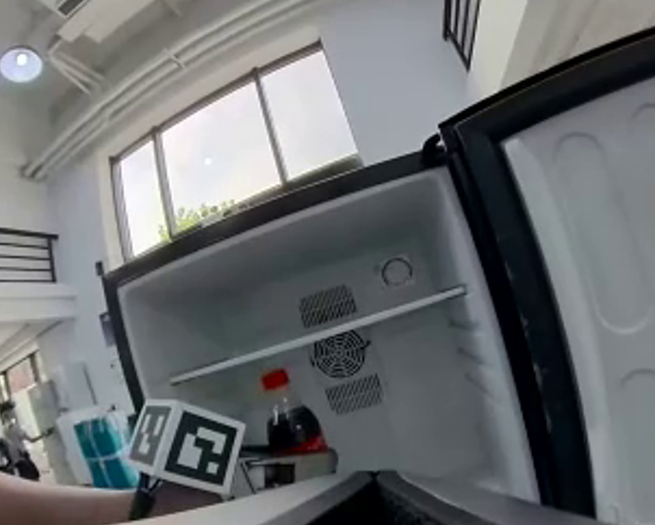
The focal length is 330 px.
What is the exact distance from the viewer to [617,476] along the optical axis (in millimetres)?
158

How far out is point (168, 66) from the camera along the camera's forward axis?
380.7 centimetres

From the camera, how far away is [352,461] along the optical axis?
46.3cm

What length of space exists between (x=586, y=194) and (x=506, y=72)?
95.00 inches

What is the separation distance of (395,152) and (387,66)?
3.375 ft

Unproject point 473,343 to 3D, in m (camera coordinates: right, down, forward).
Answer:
(0.161, 0.088, 0.330)

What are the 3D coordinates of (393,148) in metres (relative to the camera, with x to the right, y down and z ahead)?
(0.633, -1.141, 3.173)

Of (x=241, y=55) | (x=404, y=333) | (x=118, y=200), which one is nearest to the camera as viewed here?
(x=404, y=333)

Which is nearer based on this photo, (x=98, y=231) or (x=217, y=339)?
(x=217, y=339)

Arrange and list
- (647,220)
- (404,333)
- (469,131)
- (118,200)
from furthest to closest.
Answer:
(118,200)
(404,333)
(469,131)
(647,220)

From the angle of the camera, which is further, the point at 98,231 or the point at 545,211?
the point at 98,231

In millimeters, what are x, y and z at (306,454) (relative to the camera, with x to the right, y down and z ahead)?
(-25, 192, 297)

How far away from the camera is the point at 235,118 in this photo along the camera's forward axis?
4.128 metres

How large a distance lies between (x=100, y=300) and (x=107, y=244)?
0.757 metres

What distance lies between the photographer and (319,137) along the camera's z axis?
3.714m

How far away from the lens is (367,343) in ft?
1.570

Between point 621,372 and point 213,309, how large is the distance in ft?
1.676

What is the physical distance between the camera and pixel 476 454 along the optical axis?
16.30 inches

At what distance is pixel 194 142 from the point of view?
4287 mm

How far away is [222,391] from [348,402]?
0.627 feet

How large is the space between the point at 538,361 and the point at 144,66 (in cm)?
500.2

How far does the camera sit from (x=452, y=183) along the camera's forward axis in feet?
0.945

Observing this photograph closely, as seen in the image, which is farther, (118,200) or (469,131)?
(118,200)
